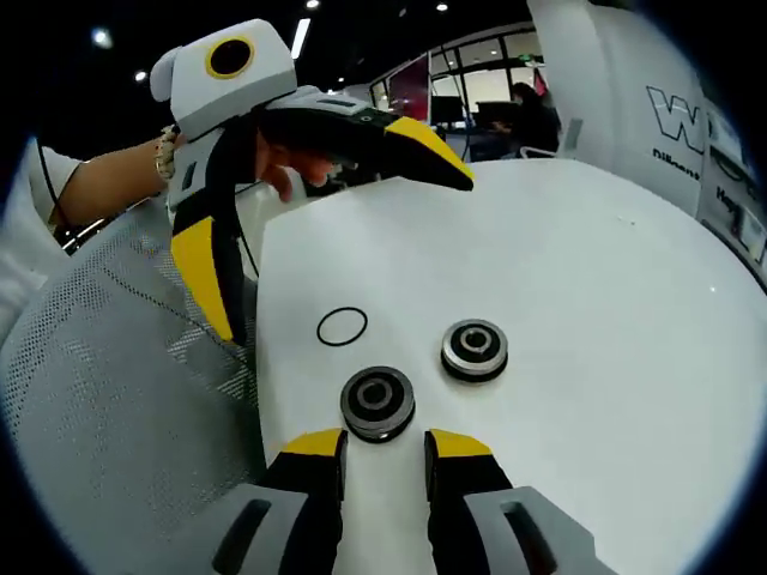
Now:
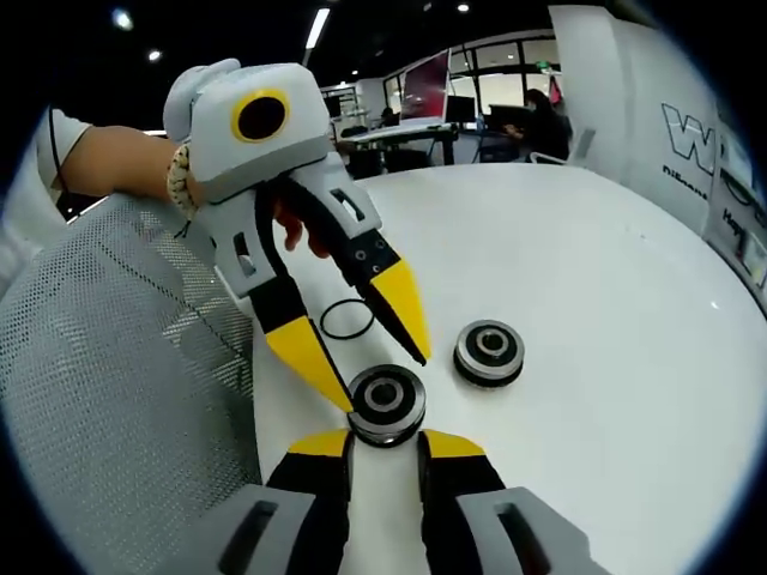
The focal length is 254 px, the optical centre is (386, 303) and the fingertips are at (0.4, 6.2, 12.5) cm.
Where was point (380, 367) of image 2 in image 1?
[371, 369]
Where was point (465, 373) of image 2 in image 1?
[451, 370]
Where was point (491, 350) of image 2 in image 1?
[475, 347]
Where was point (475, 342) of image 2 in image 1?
[459, 340]
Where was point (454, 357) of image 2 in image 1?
[441, 356]
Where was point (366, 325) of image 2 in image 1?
[358, 332]
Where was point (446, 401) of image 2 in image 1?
[433, 397]
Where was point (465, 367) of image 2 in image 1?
[450, 364]
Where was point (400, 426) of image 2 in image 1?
[391, 422]
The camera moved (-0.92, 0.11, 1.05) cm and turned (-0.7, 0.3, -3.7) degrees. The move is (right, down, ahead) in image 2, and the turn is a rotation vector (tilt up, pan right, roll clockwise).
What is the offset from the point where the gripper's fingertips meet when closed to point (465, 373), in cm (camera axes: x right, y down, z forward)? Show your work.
Match in image 1: (451, 370)
Lens distortion: too large to triangulate
Estimated depth ≈ 13.3 cm
Right of the camera ≈ 4.4 cm
Down from the camera ≈ 3.9 cm
Offset = (right, down, depth) - fingertips = (4.4, 3.9, 13.3) - (0.4, 6.2, 12.5) = (4.0, -2.3, 0.8) cm
Is that point where the fingertips would close? no
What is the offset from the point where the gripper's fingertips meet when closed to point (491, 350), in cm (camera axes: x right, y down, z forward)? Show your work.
Match in image 1: (475, 347)
Lens distortion: too large to triangulate
Estimated depth ≈ 13.2 cm
Right of the camera ≈ 5.9 cm
Down from the camera ≈ 2.6 cm
Offset = (right, down, depth) - fingertips = (5.9, 2.6, 13.2) - (0.4, 6.2, 12.5) = (5.5, -3.6, 0.7) cm
Is that point where the fingertips would close? no
